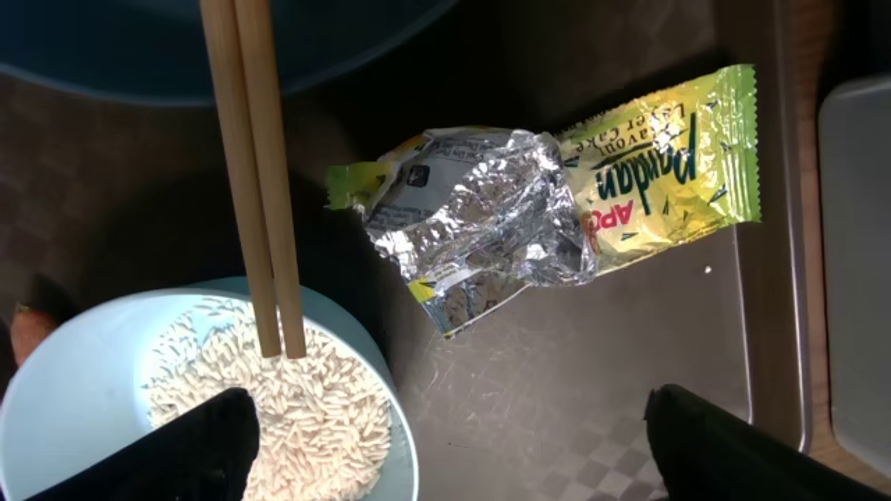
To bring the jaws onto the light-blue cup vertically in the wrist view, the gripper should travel 0.037 metres down.
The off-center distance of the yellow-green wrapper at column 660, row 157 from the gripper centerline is 0.073 metres right.
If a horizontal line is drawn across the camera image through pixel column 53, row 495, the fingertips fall above it.
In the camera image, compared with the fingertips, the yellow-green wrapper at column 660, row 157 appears higher.
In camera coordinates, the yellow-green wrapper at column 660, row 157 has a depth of 0.154 metres.
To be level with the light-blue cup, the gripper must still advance 0.036 metres.
